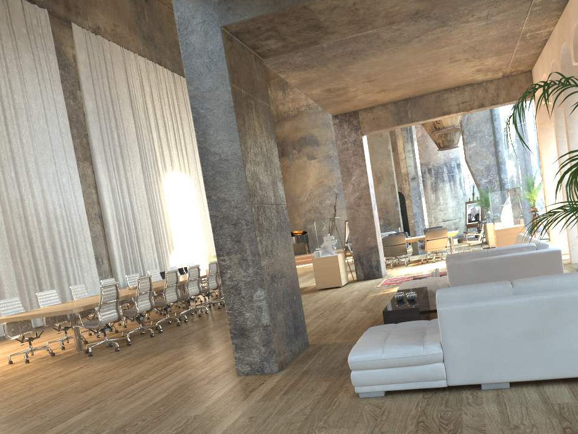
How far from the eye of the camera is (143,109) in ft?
66.5

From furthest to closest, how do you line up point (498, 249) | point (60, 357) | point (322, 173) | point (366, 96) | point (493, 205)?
point (493, 205) → point (322, 173) → point (366, 96) → point (60, 357) → point (498, 249)

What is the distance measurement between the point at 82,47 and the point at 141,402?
1525 cm

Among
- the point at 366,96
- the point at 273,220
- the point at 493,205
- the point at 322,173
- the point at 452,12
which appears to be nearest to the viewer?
the point at 273,220

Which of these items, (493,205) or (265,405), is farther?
(493,205)

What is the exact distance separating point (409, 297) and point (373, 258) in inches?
262

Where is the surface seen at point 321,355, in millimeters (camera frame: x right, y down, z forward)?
(334, 1442, 5520)

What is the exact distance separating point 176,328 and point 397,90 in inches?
254

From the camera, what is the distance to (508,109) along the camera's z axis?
157 ft

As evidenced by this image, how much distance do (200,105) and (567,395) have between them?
3924mm

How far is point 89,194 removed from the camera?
16.6 meters

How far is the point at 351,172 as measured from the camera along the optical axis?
1264cm

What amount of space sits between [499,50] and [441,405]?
7826 millimetres

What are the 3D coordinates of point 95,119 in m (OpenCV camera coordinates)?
(-6.00, -2.99, 17.34)

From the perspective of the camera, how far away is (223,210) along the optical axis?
524 cm

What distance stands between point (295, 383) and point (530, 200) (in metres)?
9.47

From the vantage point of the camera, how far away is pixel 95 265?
15985 mm

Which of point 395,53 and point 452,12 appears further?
point 395,53

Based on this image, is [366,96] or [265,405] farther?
[366,96]

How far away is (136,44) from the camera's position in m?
21.0

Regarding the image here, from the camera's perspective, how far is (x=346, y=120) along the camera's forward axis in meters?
12.7

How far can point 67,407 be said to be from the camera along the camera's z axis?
506 cm

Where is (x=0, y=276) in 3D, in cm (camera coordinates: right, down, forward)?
(-668, 137, 1256)
